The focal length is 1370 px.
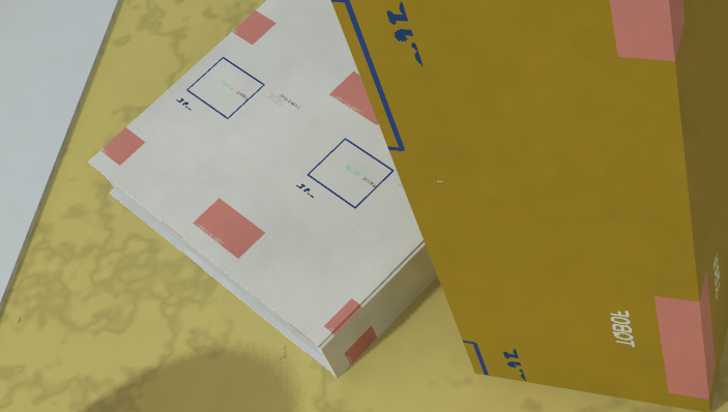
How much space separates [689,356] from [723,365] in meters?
0.037

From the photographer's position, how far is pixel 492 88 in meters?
0.296

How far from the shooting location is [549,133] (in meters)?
0.303

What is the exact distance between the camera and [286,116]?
0.472 meters

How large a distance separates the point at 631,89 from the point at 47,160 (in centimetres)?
29.0

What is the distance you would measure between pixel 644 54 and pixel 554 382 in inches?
6.28

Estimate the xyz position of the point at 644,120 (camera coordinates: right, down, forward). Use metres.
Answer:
(0.059, -0.018, 0.289)

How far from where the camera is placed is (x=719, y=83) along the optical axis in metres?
0.331

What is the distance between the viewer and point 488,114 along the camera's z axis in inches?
11.97

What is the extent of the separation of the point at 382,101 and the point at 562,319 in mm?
96

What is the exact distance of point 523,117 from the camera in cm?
30.1

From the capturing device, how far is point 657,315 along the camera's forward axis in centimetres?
35.6

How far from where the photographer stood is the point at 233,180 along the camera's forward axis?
46.1 cm

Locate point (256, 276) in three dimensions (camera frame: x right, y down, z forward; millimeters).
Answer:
(-34, 23, 436)

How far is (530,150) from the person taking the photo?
311mm

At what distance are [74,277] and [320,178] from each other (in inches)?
3.86

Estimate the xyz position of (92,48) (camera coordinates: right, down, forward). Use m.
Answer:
(-0.107, -0.062, 0.542)
